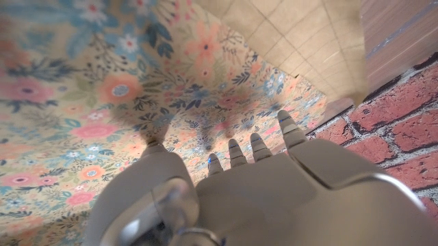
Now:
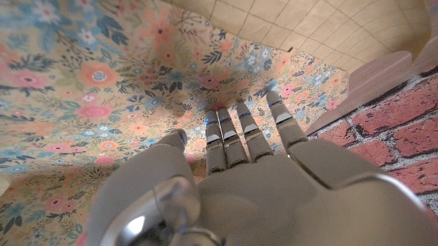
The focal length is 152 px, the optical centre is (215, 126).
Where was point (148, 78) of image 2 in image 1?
moved
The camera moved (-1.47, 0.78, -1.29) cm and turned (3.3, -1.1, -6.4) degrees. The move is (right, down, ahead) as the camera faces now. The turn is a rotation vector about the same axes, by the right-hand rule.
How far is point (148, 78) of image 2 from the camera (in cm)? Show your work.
In image 1: it moved, so can't triangulate
Depth ≈ 9.8 cm
